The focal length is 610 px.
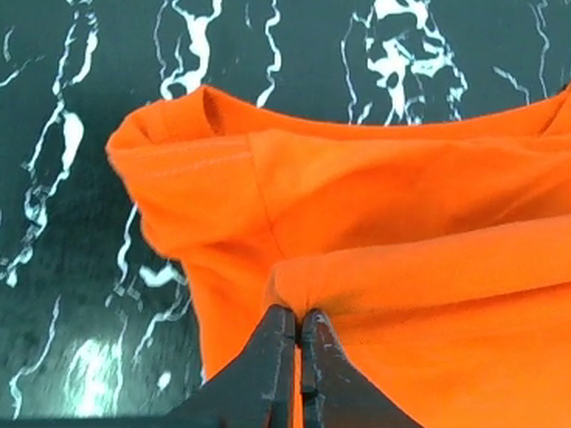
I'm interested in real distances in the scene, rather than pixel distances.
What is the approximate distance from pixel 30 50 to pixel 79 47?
0.02 m

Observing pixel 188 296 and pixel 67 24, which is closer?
pixel 188 296

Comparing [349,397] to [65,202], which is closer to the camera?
[349,397]

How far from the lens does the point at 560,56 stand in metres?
0.31

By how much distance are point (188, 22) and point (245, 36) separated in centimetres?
2.9

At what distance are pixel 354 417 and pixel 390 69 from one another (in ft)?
0.82

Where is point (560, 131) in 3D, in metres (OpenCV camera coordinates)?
(0.133, -0.040, 0.288)

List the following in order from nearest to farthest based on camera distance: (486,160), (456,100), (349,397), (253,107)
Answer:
1. (349,397)
2. (486,160)
3. (253,107)
4. (456,100)

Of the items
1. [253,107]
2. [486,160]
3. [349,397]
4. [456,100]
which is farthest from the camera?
[456,100]

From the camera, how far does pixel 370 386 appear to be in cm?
9.4

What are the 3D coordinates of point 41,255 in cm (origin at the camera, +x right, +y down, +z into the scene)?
(-11.3, 1.9, 28.3)

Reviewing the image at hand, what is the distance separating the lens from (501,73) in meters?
0.31

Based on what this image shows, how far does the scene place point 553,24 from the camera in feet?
1.03

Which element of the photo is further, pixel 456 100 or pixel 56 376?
pixel 456 100

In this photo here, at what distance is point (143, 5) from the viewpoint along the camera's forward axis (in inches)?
12.04

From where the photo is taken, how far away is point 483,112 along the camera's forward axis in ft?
1.00

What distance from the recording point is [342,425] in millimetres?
77

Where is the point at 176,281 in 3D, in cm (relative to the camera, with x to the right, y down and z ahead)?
(-5.1, 3.2, 28.3)

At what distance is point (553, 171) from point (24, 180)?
242 mm

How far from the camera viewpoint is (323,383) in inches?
3.72

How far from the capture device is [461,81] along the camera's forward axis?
1.008 ft

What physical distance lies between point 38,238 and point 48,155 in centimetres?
3.9

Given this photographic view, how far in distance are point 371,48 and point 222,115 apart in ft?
0.28
